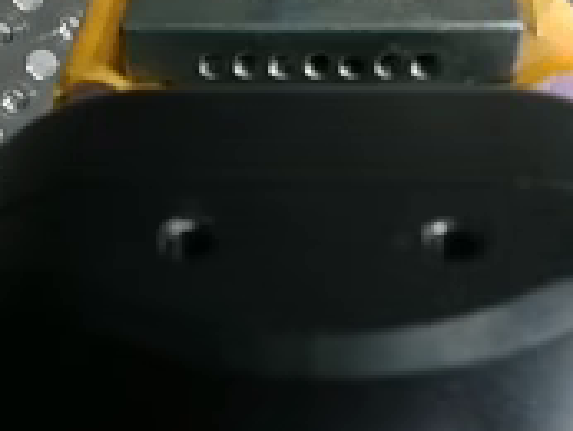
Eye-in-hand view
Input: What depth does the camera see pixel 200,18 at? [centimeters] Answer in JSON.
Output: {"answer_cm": 11.5}
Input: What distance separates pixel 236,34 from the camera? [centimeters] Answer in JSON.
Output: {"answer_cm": 11.4}
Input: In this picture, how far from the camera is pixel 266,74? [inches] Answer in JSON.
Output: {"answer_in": 4.6}
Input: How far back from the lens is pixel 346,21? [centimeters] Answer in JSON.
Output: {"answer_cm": 11.4}
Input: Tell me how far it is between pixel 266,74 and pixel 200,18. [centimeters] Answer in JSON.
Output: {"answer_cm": 1.0}
